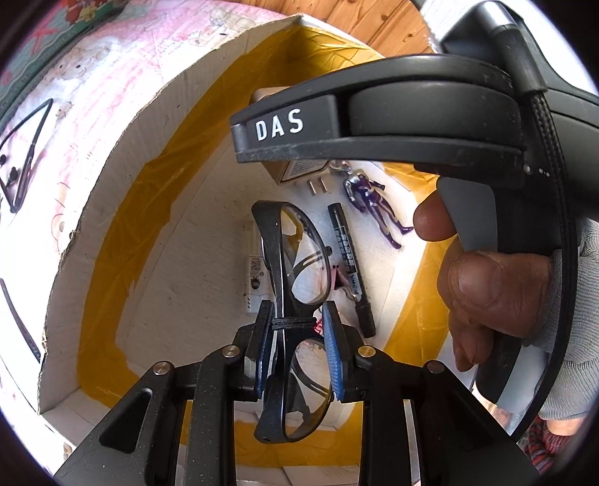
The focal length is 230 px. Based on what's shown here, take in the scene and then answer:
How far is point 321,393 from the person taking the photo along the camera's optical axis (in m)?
0.10

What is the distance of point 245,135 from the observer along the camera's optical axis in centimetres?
6.6

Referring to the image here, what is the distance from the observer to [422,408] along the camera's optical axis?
0.165ft

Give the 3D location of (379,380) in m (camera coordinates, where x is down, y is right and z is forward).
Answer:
(0.042, 0.026, 0.062)

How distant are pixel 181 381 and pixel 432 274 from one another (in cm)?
21.0

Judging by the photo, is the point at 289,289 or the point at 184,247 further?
the point at 184,247

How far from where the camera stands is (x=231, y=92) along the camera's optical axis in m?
0.14

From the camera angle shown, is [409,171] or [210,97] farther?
[409,171]

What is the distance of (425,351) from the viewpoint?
0.15 meters

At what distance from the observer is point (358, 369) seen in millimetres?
72

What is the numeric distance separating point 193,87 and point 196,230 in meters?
0.12

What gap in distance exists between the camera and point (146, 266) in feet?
0.48

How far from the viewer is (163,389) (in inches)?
2.10

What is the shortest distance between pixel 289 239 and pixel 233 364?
79mm

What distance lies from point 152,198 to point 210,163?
8.2cm

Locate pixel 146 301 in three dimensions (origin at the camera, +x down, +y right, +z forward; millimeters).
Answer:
(43, -121, 154)

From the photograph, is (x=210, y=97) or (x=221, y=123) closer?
(x=210, y=97)
